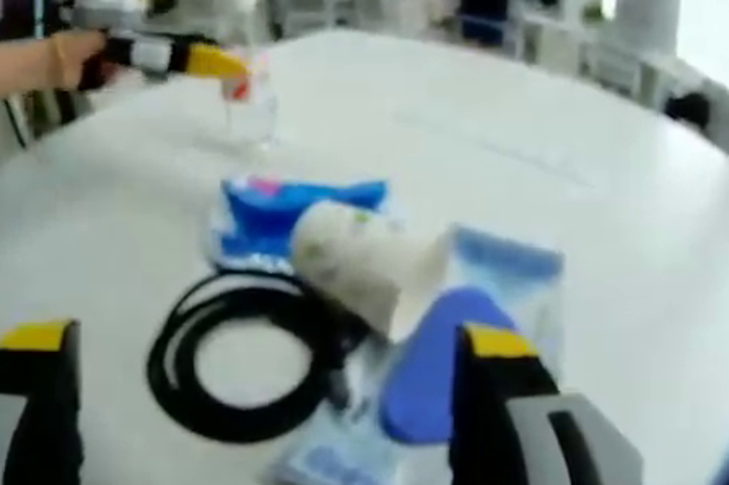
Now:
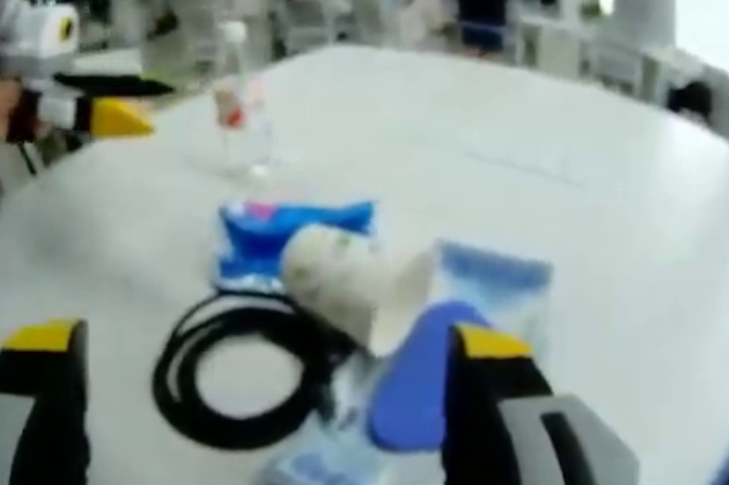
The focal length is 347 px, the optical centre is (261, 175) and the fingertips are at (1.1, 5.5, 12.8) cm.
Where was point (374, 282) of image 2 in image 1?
[395, 262]
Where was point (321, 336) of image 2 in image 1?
[332, 319]
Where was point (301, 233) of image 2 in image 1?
[314, 210]
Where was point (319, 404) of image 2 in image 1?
[330, 392]
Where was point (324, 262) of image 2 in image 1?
[341, 240]
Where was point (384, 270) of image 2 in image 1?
[406, 250]
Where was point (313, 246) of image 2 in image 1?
[328, 223]
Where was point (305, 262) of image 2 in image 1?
[318, 240]
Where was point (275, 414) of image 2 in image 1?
[283, 403]
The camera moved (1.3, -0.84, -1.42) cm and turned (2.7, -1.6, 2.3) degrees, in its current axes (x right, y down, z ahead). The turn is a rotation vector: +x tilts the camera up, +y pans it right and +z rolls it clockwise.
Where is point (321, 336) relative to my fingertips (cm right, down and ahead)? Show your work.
Match in image 1: (332, 319)
Lens distortion: significant, but it mostly cancels in the depth
With the camera's turn undone = (332, 319) rotated by (-2.7, 1.6, -2.3) degrees = (350, 336)
Shift in x = 350 - 321 = 29 px
Pixels from centre = 350 - 261 = 89 px
Depth = (focal length * move right - pixels from centre * move ahead) / shift = (347 * 1.3 - 89 * (-1.42)) / 29 = (451.1 - (-126.38)) / 29 = 577.48 / 29 = 19.9 cm
Right of the camera: about 3.8 cm
Down from the camera: about 10.1 cm
From the fingertips = (right, down, depth) - fingertips = (3.8, 10.1, 19.9) - (1.1, 5.5, 12.8) = (2.7, 4.6, 7.1) cm
Between the fingers? no
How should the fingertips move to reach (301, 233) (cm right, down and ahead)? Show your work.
Match in image 1: (314, 210)
Lens distortion: small
With the camera's turn undone = (314, 210) rotated by (-2.7, 1.6, -2.3) degrees = (326, 224)
Shift in x = 326 - 301 = 25 px
Pixels from centre = 326 - 261 = 65 px
Depth = (focal length * move right - pixels from centre * move ahead) / shift = (347 * 1.3 - 65 * (-1.42)) / 25 = (451.1 - (-92.3)) / 25 = 543.4 / 25 = 21.7 cm
Right of the camera = (x - centre x) * depth / focal length = (301 - 261) * 21.7 / 347 = 2.5 cm
Down from the camera = (y - centre y) * depth / focal length = (233 - 175) * 21.7 / 347 = 3.6 cm
From the fingertips = (right, down, depth) - fingertips = (2.5, 3.6, 21.7) - (1.1, 5.5, 12.8) = (1.4, -1.9, 8.9) cm
Between the fingers? no
